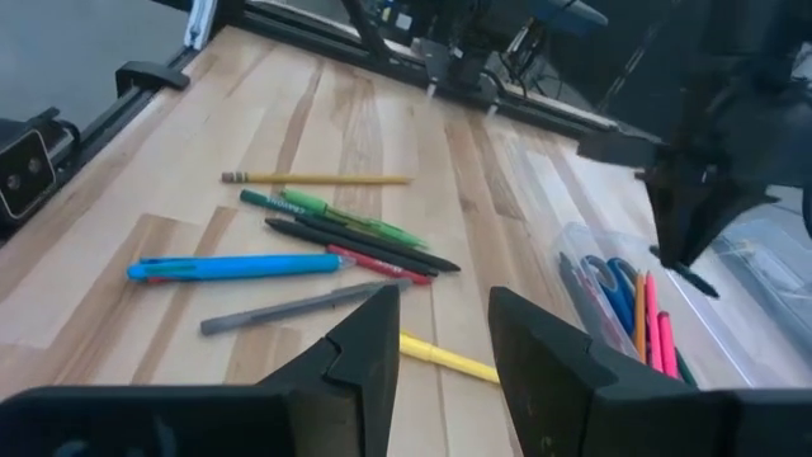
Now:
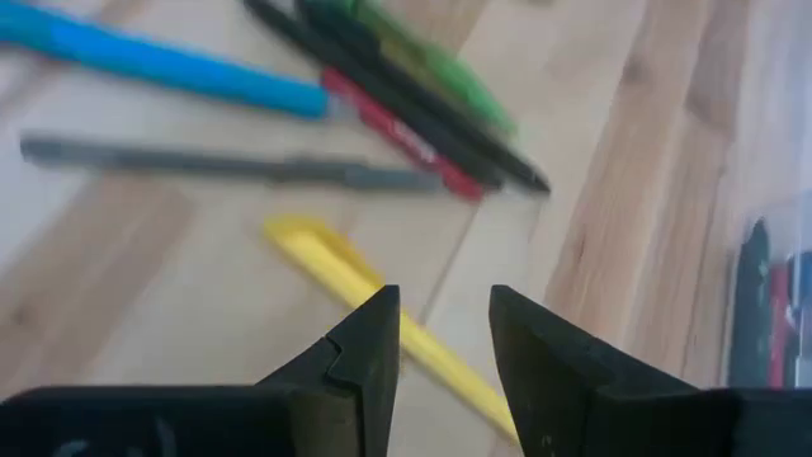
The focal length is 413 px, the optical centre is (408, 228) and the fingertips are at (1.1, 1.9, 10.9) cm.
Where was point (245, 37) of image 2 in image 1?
[277, 243]
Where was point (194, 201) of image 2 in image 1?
[298, 329]
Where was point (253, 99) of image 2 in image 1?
[304, 270]
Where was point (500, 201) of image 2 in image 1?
[440, 282]
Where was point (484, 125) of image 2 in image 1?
[413, 248]
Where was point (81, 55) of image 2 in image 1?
[209, 274]
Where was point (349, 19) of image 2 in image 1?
[324, 219]
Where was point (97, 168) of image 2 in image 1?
[240, 330]
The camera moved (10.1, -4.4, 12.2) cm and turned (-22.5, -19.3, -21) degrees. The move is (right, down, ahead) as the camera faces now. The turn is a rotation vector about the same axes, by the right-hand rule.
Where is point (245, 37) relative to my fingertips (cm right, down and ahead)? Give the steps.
In image 1: (277, 243)
Lens distortion: small
Corrected for the turn = (277, 243) rotated by (22.5, 19.3, 21) degrees = (449, 55)
Disparity in x = 449 - 245 = 204 px
Pixels from centre = 449 - 408 = 41 px
Depth = (focal length · move right - pixels from centre · move ahead) / disparity = (413 · 10.1 - 41 · 12.2) / 204 = (4171.3 - 500.2) / 204 = 3671.1 / 204 = 18.0 cm
Right of the camera = (x - centre x) · depth / focal length = (245 - 408) · 18.0 / 413 = -7.1 cm
Down from the camera = (y - centre y) · depth / focal length = (37 - 228) · 18.0 / 413 = -8.3 cm
Offset = (right, down, depth) - fingertips = (-7.1, -8.3, 18.0) - (1.1, 1.9, 10.9) = (-8.2, -10.2, 7.1) cm
Would closing now pinch that exact spot? no
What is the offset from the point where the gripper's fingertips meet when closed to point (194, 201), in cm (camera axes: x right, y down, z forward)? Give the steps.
In image 1: (298, 329)
Lens distortion: small
Corrected for the turn = (298, 329) rotated by (22.5, 19.3, 21) degrees = (440, 147)
Disparity in x = 440 - 194 = 246 px
Pixels from centre = 440 - 408 = 32 px
Depth = (focal length · move right - pixels from centre · move ahead) / disparity = (413 · 10.1 - 32 · 12.2) / 246 = (4171.3 - 390.4) / 246 = 3780.9 / 246 = 15.4 cm
Right of the camera = (x - centre x) · depth / focal length = (194 - 408) · 15.4 / 413 = -8.0 cm
Down from the camera = (y - centre y) · depth / focal length = (201 - 228) · 15.4 / 413 = -1.0 cm
Offset = (right, down, depth) - fingertips = (-8.0, -1.0, 15.4) - (1.1, 1.9, 10.9) = (-9.1, -2.9, 4.5) cm
Would closing now pinch that exact spot? no
